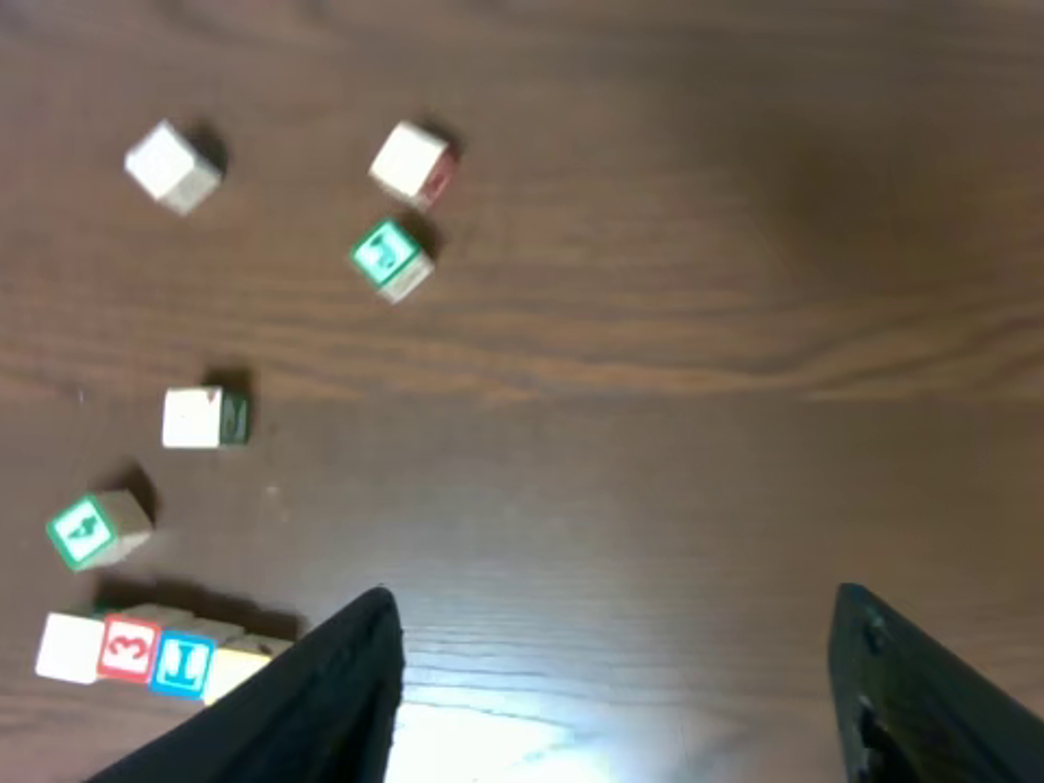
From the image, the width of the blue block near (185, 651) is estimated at 1.1 inches.
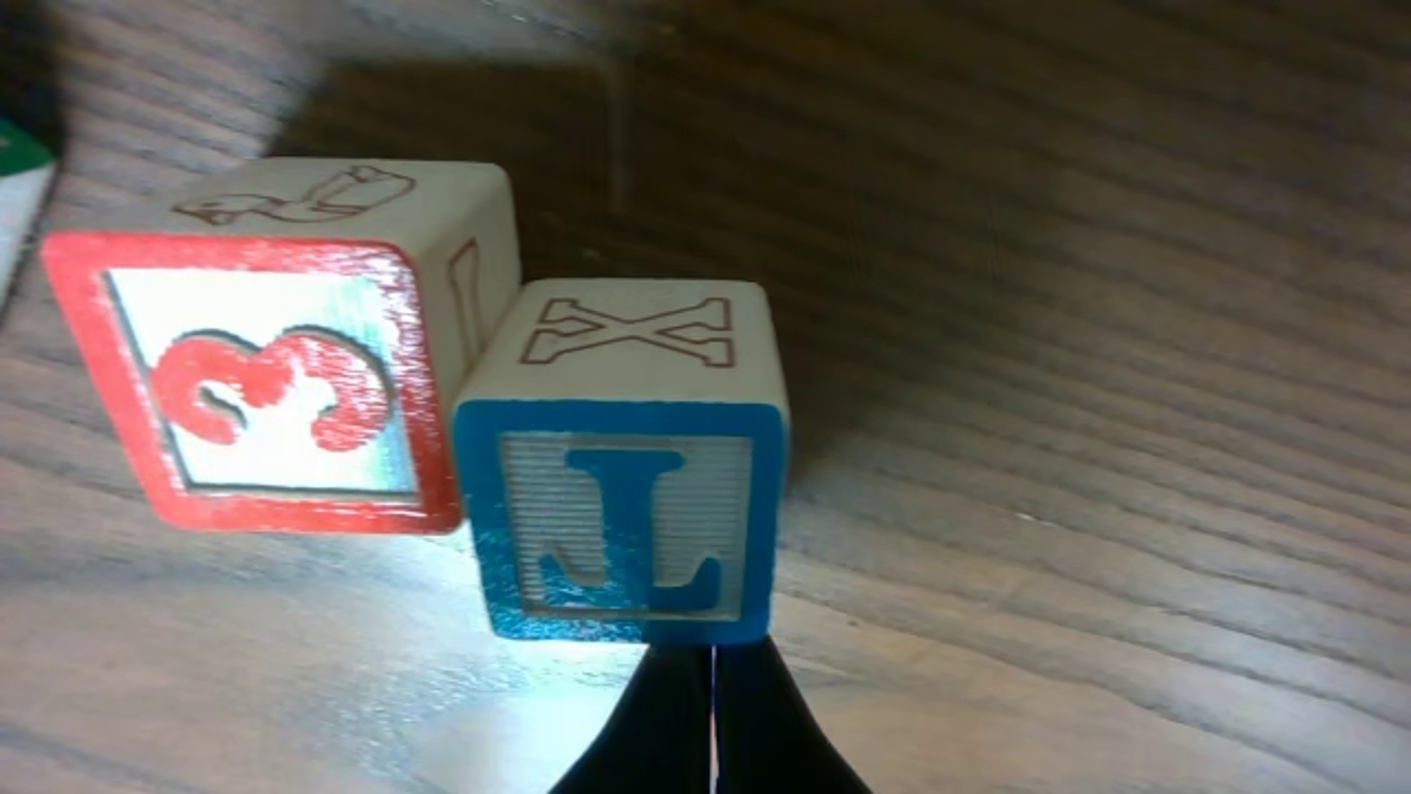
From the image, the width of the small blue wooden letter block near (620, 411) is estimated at 1.1 inches.
